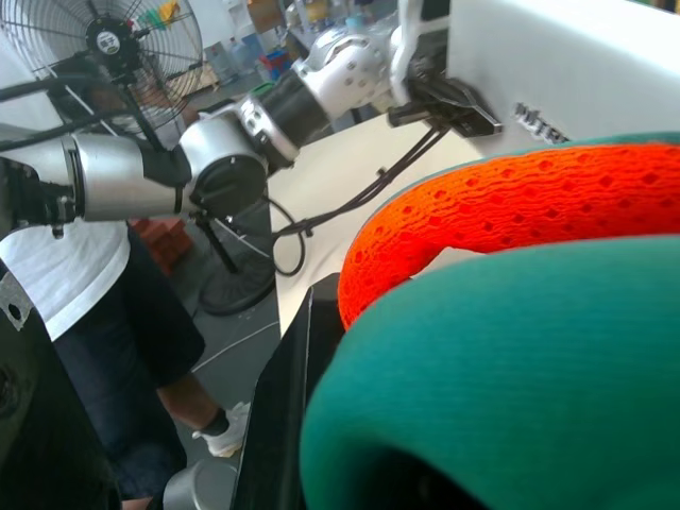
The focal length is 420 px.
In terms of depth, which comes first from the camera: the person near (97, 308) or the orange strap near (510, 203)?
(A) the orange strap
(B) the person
(A) the orange strap
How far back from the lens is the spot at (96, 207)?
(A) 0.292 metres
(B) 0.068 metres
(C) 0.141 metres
(A) 0.292 metres
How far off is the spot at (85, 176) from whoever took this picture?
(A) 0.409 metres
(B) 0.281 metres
(B) 0.281 metres
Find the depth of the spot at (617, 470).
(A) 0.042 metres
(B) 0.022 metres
(A) 0.042 metres
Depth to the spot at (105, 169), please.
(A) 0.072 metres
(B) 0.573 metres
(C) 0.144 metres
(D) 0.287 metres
(D) 0.287 metres
